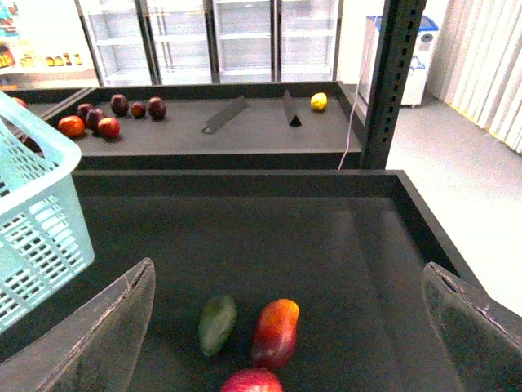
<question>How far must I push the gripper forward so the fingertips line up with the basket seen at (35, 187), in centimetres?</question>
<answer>approximately 19.1 cm</answer>
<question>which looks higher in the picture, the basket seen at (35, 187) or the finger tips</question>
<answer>the basket seen at (35, 187)</answer>
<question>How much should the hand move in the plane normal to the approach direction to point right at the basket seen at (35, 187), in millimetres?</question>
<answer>left 220 mm and down 71 mm</answer>
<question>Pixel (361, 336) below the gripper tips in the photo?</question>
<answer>yes</answer>
